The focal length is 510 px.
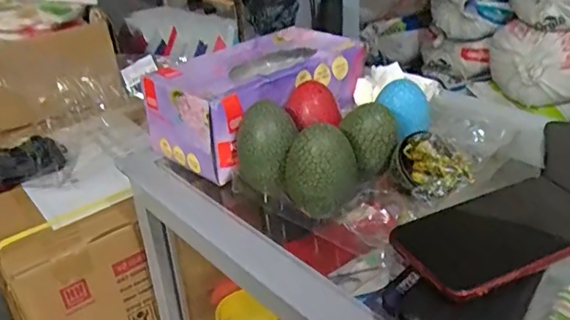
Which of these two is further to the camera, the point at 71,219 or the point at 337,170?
the point at 71,219

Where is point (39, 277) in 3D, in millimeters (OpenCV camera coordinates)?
(-285, 137, 595)

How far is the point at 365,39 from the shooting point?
219.2 centimetres

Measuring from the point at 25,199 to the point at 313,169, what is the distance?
21.19 inches

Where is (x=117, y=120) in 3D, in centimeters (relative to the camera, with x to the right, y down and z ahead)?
(-28.8, -6.7, 88.1)

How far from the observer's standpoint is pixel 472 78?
6.881 ft

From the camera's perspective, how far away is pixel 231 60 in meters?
0.585

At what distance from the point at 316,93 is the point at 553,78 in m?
1.597

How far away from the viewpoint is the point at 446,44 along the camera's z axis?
2.067m

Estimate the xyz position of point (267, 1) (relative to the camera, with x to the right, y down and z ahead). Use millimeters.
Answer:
(-23, -204, 662)

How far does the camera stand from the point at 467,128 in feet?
1.790

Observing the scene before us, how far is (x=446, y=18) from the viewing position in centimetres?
194.2

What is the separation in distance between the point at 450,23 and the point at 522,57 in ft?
1.060

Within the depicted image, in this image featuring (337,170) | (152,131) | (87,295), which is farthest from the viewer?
(87,295)

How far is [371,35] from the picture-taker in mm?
2227

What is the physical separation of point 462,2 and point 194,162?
165.6 cm

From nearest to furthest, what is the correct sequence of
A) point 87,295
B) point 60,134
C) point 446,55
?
point 87,295, point 60,134, point 446,55

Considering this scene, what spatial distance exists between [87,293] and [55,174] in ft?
0.714

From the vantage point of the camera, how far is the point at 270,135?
0.464 m

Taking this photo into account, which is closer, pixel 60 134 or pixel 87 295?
pixel 87 295

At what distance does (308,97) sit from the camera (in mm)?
503

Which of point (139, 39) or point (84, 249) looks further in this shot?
point (139, 39)

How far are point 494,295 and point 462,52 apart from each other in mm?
1909
